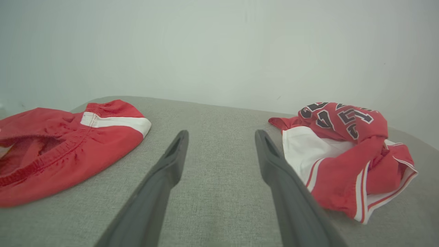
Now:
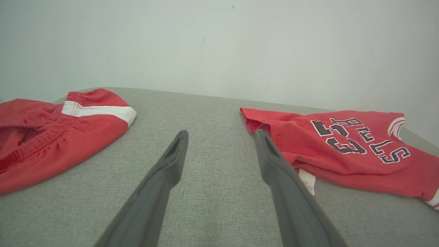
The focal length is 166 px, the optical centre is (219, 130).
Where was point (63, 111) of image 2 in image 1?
[82, 122]
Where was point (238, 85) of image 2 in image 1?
[249, 95]
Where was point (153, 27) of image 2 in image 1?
[168, 38]
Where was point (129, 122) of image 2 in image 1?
[144, 134]
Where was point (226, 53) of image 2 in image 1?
[238, 63]
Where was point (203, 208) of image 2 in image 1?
[216, 225]
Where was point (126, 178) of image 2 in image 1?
hidden
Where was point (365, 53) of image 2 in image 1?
[381, 63]
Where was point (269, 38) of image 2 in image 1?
[282, 49]
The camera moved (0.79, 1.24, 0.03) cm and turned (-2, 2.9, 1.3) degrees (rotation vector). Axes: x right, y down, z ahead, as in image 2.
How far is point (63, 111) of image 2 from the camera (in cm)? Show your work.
Same point in image 1: (82, 122)
Lens distortion: too large to triangulate
Depth by eye ≈ 24.6 cm
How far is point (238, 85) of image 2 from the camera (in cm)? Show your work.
Same point in image 1: (249, 95)
Lens distortion: small
With the camera's turn undone = (249, 95) rotated by (2, -2.9, -1.3) degrees = (240, 89)
Parallax in y = 89 − 85 = 4 px, too small to triangulate
Depth by eye ≈ 64.0 cm
